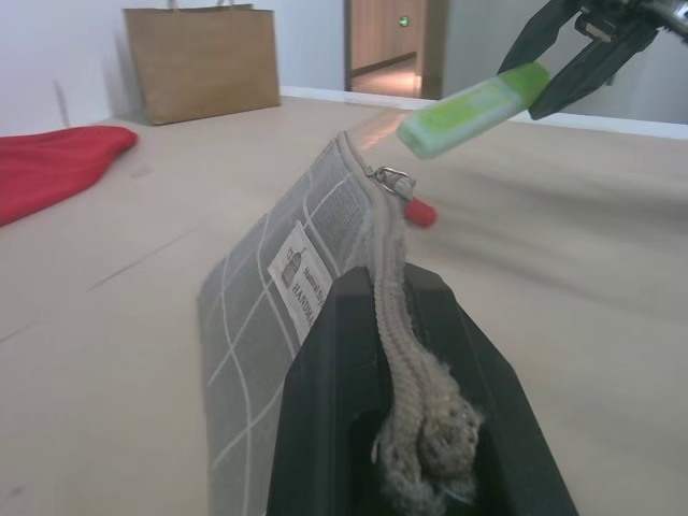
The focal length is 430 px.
which is deeper the surface at (576, 258) or the surface at (631, 306)
Tell me briefly. The surface at (576, 258), I'd say.
which is deeper the surface at (140, 261) or the surface at (431, 119)
Tell me briefly. The surface at (140, 261), I'd say.
which is deeper the surface at (156, 274) or the surface at (201, 421)
Tell me briefly. The surface at (156, 274), I'd say.
From where this photo was taken, how far away is the surface at (83, 305), in centimeters? Tell me briefly. About 25.2 cm from the camera.
Any idea how far the surface at (631, 306) is from the surface at (140, 261), in centimeters? Tell me briefly. Around 31.0 cm.
